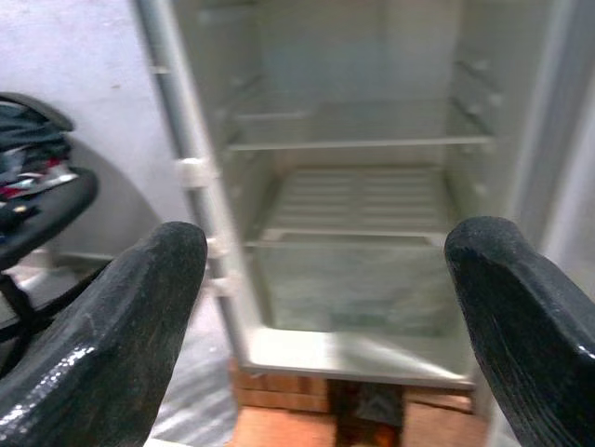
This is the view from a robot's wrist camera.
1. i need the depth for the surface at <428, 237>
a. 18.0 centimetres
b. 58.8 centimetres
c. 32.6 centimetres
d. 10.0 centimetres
b. 58.8 centimetres
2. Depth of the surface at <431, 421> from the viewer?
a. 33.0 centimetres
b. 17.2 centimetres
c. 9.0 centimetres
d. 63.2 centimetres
d. 63.2 centimetres
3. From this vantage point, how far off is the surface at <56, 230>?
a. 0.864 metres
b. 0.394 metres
a. 0.864 metres
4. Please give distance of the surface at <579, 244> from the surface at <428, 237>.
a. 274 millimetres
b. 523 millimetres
a. 274 millimetres
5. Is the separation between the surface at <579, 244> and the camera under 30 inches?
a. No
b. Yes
b. Yes
